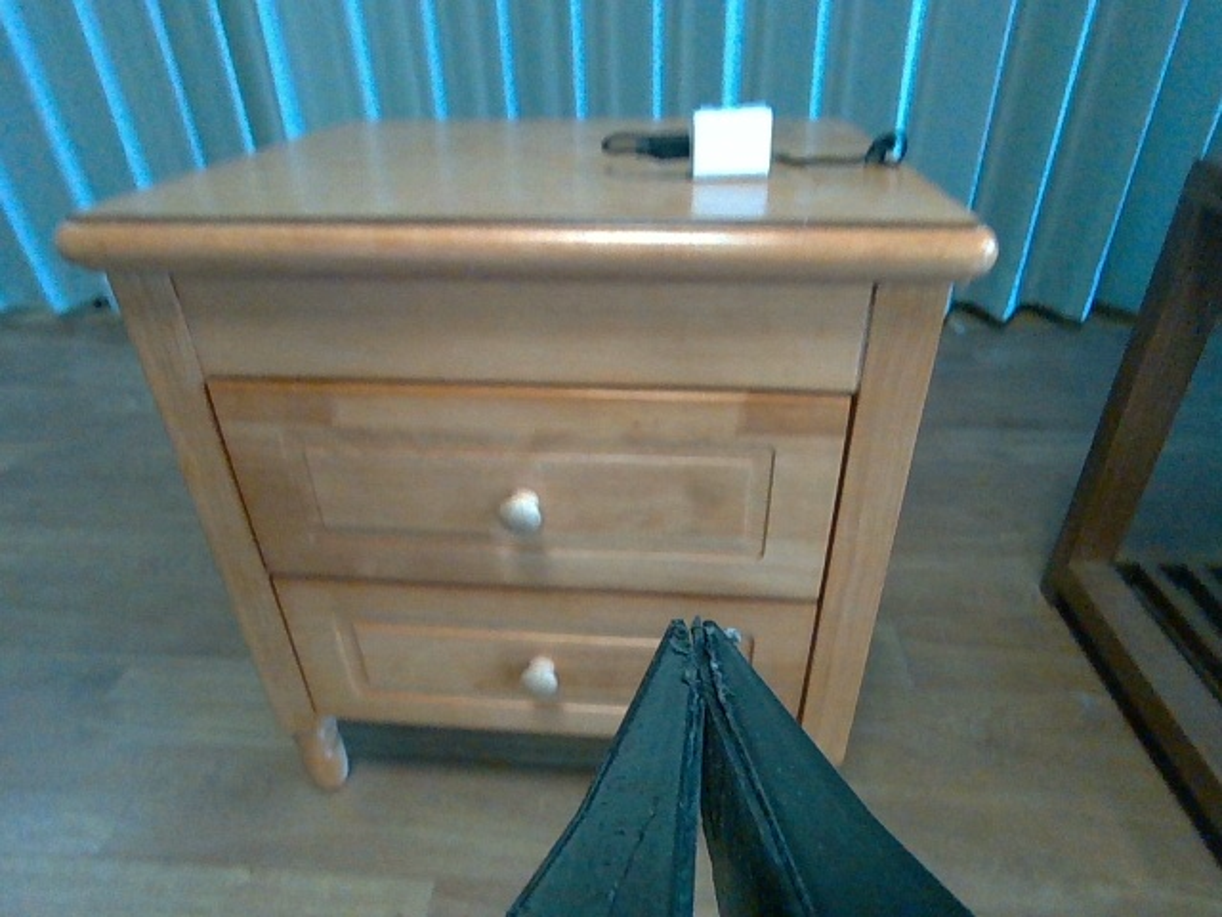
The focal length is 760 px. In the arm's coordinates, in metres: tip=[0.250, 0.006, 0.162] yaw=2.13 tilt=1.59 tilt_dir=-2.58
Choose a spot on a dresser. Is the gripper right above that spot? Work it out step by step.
Dresser: at (526, 383)
Where the gripper would land: below the image
Offset right in the image ≈ -0.060 m
Offset up in the image ≈ 0.316 m
Image right, in the arm's axes = (cos(yaw), sin(yaw)) = (cos(2.13), sin(2.13)) = (-0.531, 0.848)
Image up, in the arm's axes = (-sin(yaw), cos(yaw)) = (-0.848, -0.531)
Move = offset right × image right + offset up × image up = -0.060 × (-0.531, 0.848) + 0.316 × (-0.848, -0.531) = (-0.236, -0.219) m
Target = tip + move = (0.250, 0.006) + (-0.236, -0.219) = (0.014, -0.213) m
Distance to move = √((-0.236)² + (-0.219)²) = 0.322 m
Lined up (within 0.02 m)? 0.322 ≥ 0.02, so no
